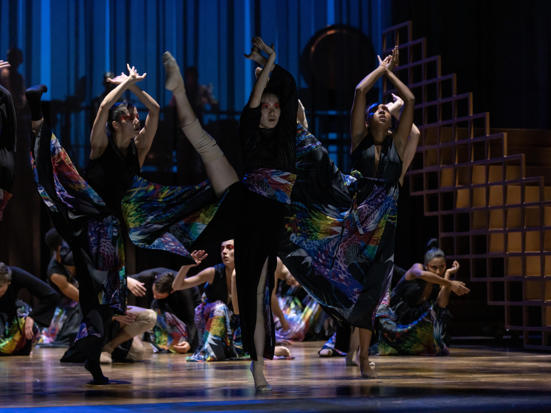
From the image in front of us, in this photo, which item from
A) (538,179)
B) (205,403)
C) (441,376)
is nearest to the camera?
(205,403)

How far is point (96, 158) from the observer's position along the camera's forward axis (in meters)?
7.62

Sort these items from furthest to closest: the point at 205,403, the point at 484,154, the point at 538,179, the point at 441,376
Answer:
the point at 484,154
the point at 538,179
the point at 441,376
the point at 205,403

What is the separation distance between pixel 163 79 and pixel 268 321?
771 cm

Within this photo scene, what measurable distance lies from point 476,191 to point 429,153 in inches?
32.8

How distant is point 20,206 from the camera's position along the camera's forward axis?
1386 cm

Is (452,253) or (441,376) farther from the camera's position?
(452,253)

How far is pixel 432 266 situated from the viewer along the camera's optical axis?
11.5 m

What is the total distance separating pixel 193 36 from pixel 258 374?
8212 mm

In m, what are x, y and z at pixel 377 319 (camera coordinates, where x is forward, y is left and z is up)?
(9.18, -0.61, -0.68)

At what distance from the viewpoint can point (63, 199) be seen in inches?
301

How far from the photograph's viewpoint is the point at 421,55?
1496 centimetres

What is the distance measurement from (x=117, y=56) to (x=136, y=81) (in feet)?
22.4

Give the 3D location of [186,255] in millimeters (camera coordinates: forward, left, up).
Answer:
(7032, 411, -227)

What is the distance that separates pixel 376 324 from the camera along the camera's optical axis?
8973mm

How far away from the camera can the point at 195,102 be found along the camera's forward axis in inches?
569

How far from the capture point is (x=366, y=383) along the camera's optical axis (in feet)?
23.4

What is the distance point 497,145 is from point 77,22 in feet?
13.2

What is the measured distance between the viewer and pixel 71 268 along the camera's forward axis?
11.7 meters

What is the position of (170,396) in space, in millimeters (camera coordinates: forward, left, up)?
(6364, 438, -795)

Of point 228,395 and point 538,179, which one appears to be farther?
point 538,179

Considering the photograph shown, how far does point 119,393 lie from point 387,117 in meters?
2.62

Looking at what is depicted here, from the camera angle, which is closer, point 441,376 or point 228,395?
point 228,395
